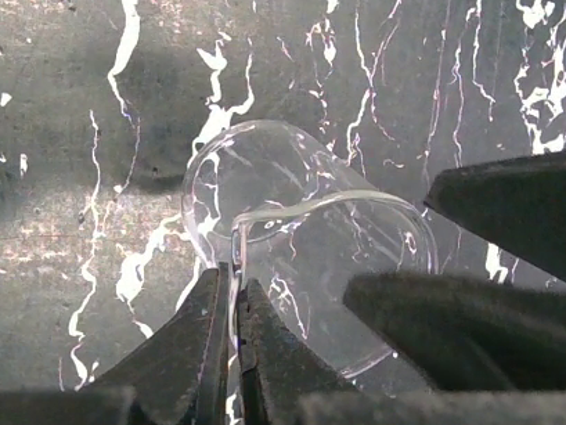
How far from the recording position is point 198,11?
0.234m

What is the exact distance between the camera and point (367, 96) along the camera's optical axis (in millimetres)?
286

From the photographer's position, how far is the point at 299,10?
25.7 cm

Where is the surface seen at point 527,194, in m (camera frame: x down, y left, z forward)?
(-0.005, -0.066, 0.166)

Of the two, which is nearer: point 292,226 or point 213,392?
point 213,392

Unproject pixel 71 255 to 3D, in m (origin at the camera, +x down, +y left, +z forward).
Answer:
(0.017, 0.083, 0.229)

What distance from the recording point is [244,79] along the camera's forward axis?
9.87 inches

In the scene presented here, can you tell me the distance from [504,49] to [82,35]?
22.4cm

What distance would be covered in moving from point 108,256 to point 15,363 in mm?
55

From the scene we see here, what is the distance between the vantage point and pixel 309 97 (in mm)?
269

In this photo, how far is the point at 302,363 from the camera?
3.48 inches

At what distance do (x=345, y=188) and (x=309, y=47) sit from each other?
2.72 inches

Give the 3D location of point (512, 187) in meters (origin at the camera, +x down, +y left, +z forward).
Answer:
(-0.007, -0.062, 0.167)

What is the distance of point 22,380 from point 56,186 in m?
0.079

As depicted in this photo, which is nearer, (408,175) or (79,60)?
(79,60)

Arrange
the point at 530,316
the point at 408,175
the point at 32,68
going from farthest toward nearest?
the point at 408,175 → the point at 32,68 → the point at 530,316

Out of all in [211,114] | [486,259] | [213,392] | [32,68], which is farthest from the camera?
[486,259]

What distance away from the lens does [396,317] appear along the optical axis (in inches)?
5.74

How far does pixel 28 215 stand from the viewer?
21.7 cm

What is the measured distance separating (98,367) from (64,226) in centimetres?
6.4

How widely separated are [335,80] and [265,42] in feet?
0.134

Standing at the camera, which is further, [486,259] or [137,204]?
[486,259]

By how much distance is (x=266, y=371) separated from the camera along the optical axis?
0.084 metres
